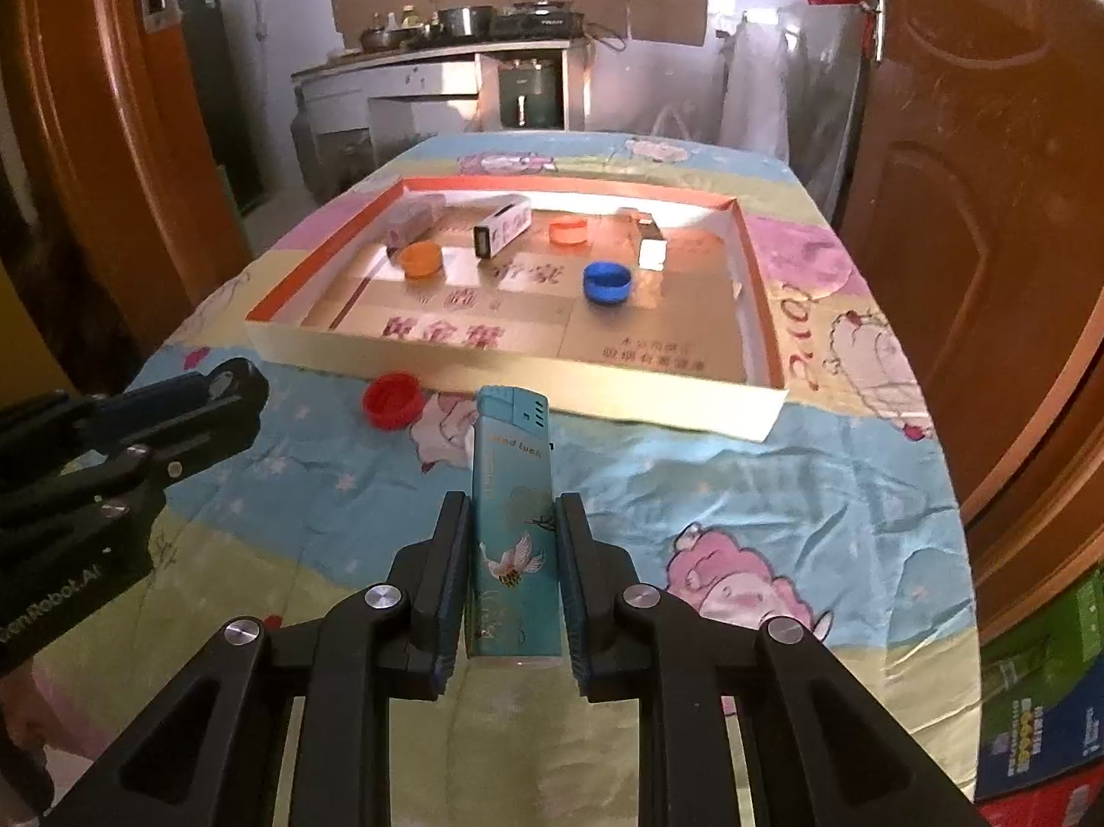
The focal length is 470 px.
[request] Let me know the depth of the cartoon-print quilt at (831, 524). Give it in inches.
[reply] I'd say 7 inches.
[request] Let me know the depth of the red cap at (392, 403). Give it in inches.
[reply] I'd say 9 inches.
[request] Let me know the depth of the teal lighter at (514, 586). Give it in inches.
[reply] I'd say 4 inches.
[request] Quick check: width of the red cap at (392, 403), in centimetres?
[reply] About 3 centimetres.
